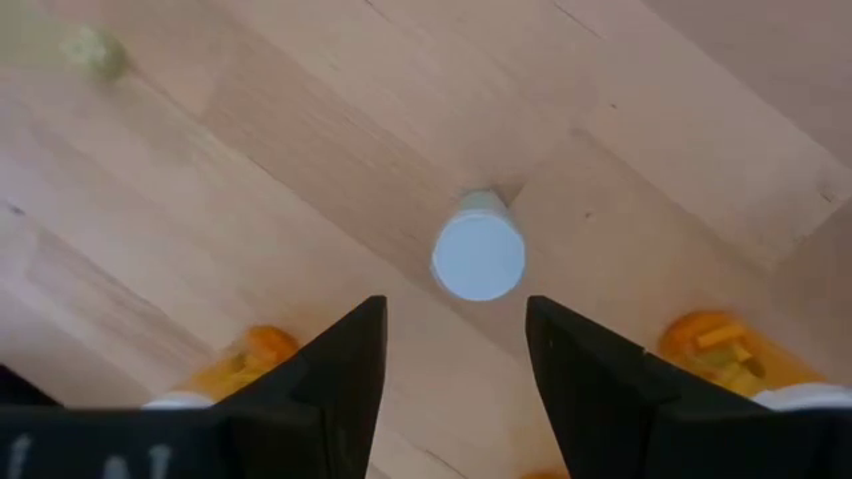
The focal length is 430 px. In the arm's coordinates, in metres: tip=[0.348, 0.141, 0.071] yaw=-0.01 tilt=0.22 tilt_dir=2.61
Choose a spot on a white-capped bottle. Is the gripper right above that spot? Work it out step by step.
White-capped bottle: at (478, 253)
Going straight down, the gripper lands at: (475, 297)
Offset right in the image ≈ 0.001 m
Offset up in the image ≈ 0.013 m
Image right, in the arm's axes = (cos(yaw), sin(yaw)) = (cos(-0.01), sin(-0.01)) = (1.000, -0.010)
Image up, in the arm's axes = (-sin(yaw), cos(yaw)) = (0.010, 1.000)
Move = offset right × image right + offset up × image up = 0.001 × (1.000, -0.010) + 0.013 × (0.010, 1.000) = (0.001, 0.013) m
Goal = tip + move = (0.348, 0.141) + (0.001, 0.013) = (0.349, 0.154) m
Distance to move = √(0.001² + 0.013²) = 0.013 m
Lined up (within 0.02 m)? 0.013 < 0.02, so yes
